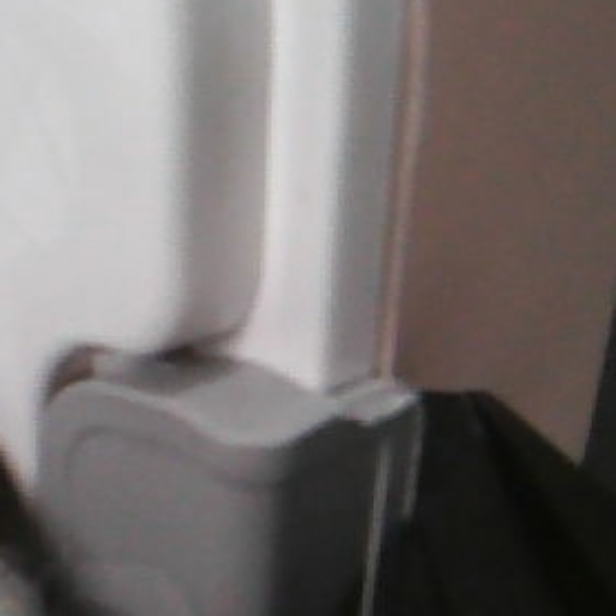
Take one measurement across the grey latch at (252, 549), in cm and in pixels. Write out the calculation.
Actual span ≈ 2.9 cm
Edges: (58, 549), (376, 549)
Span in the image = 376 - 58 = 318 px
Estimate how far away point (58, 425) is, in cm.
9.5
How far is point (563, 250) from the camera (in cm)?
10.5
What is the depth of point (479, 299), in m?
0.097
